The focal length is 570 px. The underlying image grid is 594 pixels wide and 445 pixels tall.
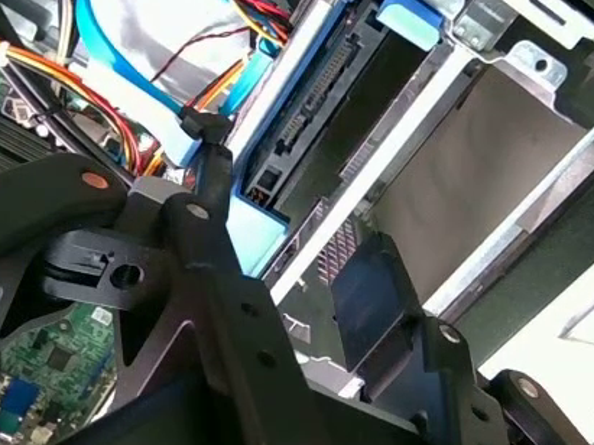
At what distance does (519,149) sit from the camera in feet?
0.713

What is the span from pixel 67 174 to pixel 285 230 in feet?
0.301

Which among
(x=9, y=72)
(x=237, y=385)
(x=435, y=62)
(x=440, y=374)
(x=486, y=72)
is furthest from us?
(x=486, y=72)

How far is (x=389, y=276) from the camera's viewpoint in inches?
5.37

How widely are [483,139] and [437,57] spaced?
101mm

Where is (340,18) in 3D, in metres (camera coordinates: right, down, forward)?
(0.012, -0.058, 0.167)

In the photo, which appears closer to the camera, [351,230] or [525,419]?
[525,419]

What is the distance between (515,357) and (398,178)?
0.558ft

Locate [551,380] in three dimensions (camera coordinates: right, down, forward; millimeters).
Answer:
(184, 115, 422)

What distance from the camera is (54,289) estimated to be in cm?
10.3

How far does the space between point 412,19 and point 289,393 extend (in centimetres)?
10.9

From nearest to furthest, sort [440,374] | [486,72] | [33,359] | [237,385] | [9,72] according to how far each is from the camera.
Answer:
[237,385] < [440,374] < [9,72] < [486,72] < [33,359]

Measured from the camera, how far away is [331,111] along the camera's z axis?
0.172 metres

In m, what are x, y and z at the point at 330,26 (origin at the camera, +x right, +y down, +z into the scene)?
(0.009, -0.056, 0.167)

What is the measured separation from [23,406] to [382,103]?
1.212 feet

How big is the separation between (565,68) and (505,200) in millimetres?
65

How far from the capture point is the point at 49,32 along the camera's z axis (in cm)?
30.0

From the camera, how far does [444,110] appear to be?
32.0 centimetres

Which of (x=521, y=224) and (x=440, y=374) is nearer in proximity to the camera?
(x=440, y=374)

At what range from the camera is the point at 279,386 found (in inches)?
2.92

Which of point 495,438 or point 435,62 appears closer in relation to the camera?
point 495,438

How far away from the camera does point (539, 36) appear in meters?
0.155

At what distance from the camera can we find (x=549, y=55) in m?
0.157
